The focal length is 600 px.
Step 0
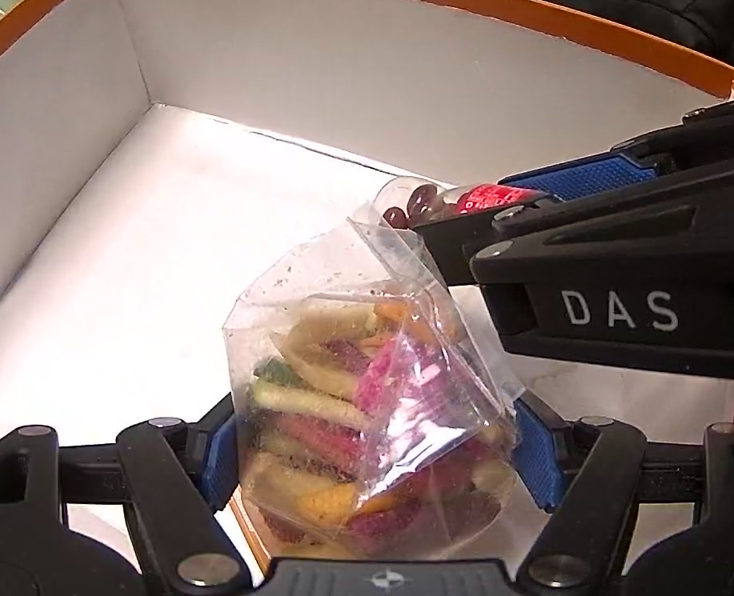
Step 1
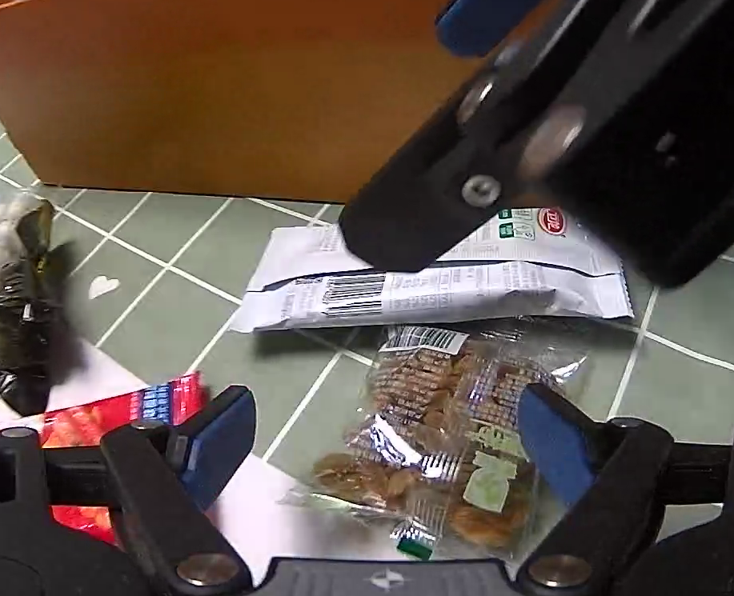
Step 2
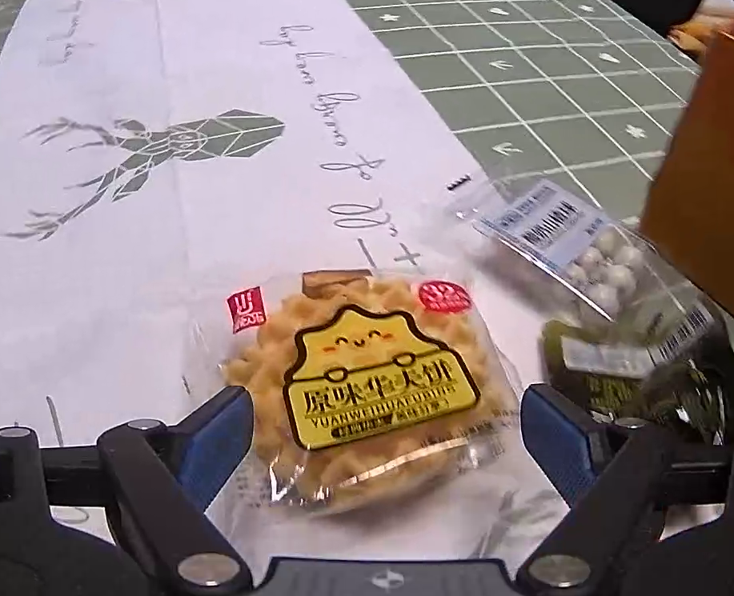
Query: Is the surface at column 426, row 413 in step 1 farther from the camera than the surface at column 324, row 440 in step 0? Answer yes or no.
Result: yes
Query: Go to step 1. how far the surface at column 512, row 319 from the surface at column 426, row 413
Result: about 5 centimeters
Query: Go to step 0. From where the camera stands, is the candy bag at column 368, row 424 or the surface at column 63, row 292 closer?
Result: the candy bag at column 368, row 424
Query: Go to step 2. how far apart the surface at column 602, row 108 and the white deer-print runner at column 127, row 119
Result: about 30 centimeters
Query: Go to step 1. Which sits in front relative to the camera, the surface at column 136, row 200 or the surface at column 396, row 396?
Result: the surface at column 396, row 396
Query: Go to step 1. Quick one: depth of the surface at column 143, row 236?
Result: about 27 centimeters
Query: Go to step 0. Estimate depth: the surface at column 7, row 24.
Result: about 21 centimeters
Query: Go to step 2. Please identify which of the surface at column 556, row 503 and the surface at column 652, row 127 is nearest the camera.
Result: the surface at column 556, row 503
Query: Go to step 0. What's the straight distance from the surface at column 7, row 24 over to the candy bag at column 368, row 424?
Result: about 23 centimeters
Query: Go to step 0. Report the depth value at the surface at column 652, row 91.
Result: about 20 centimeters
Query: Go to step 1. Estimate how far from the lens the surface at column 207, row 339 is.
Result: about 23 centimeters
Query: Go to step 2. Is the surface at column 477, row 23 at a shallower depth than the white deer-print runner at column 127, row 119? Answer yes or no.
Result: no
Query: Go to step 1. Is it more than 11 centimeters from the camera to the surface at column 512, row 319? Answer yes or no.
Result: yes
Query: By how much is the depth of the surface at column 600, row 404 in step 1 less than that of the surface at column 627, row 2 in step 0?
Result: 26 centimeters
